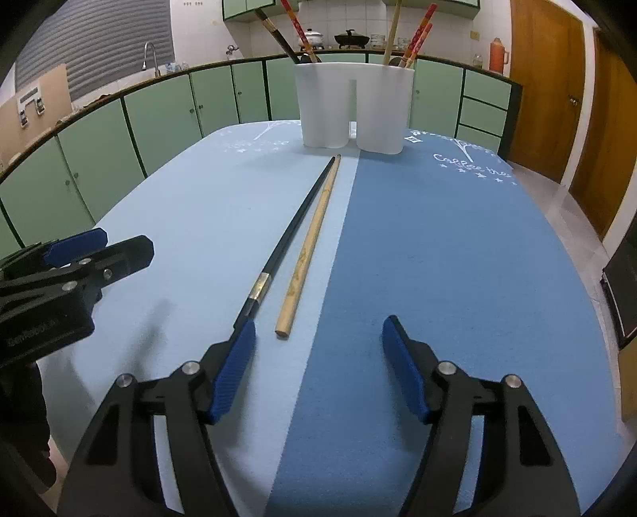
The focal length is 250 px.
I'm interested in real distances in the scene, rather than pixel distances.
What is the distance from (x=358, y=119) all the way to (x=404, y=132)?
0.06m

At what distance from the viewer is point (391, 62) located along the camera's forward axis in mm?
244

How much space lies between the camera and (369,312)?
133mm

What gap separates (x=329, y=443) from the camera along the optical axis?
3.31 inches

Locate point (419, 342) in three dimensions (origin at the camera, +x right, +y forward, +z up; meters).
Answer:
(0.041, 0.091, -0.034)

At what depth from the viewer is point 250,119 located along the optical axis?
181.2 cm

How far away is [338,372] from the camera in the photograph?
0.358ft

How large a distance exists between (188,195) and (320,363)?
23.2cm

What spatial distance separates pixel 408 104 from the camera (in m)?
0.25

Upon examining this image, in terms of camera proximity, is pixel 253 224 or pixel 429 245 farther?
pixel 253 224

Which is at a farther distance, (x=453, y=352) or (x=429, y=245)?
(x=429, y=245)

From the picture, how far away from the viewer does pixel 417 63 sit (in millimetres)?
1215

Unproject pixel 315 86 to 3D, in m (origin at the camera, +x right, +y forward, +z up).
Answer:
(-0.005, 0.248, 0.216)

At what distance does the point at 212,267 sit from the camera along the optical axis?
0.16 meters

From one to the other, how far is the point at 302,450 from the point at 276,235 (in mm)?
145

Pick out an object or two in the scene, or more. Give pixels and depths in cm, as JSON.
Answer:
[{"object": "white two-part utensil holder", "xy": [381, 109], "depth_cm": 25.4}, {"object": "tan wooden chopstick", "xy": [311, 247], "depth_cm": 16.5}, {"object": "darker blue mat", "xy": [458, 259], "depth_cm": 15.8}, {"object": "black chopstick", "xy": [294, 224], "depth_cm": 18.6}]

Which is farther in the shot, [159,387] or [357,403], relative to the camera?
[357,403]

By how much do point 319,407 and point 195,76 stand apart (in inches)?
71.73
